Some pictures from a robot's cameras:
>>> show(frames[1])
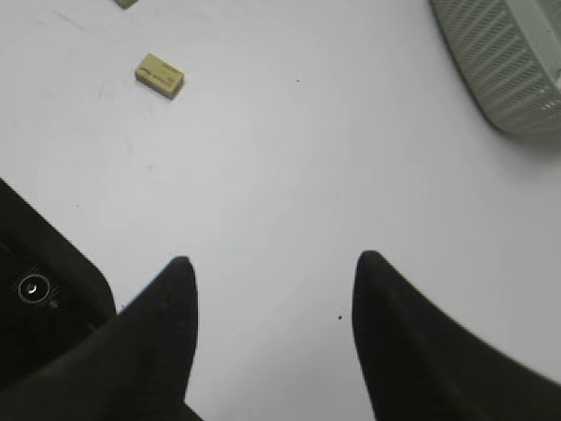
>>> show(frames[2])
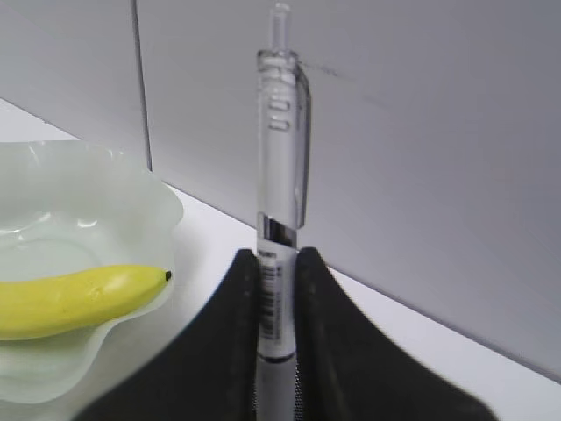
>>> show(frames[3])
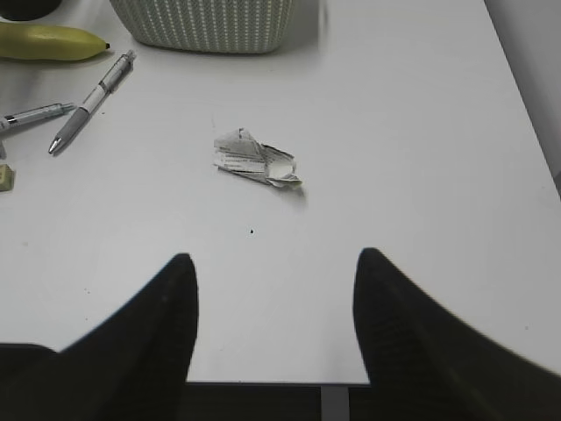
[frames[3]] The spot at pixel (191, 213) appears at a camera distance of 36.9 cm.
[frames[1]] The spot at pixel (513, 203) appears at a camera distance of 41.4 cm.
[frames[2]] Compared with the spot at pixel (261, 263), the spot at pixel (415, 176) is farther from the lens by 15.7 cm.
